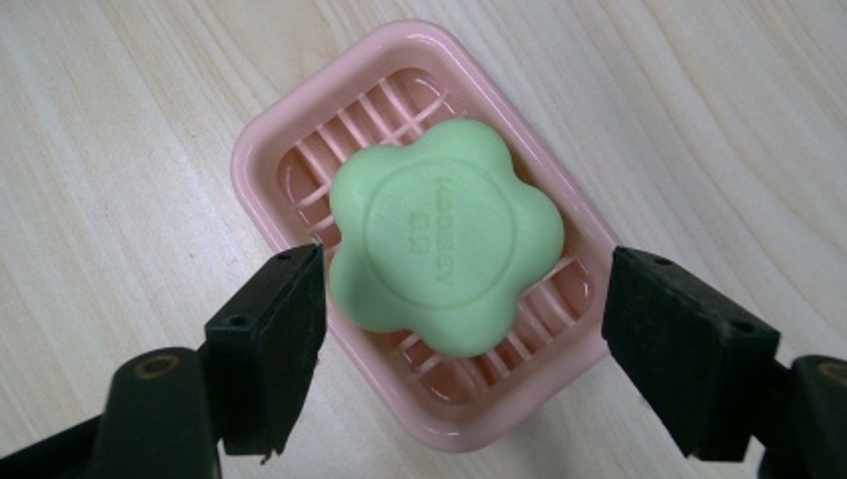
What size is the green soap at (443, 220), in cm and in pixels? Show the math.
True size ~ 6.2 cm
Endpoints: (370, 329), (500, 139)
Size in the image = sqrt((500 - 370)**2 + (329 - 139)**2) = 230 px
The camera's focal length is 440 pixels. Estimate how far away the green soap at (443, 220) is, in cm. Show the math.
Distance = focal length * true size / size in the image = 440 * 6.2 / 230 = 11.9 cm
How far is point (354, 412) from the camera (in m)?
0.159
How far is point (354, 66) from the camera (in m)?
0.136
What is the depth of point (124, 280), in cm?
16.7
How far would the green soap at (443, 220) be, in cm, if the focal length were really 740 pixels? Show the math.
Distance = focal length * true size / size in the image = 740 * 6.2 / 230 = 19.9 cm
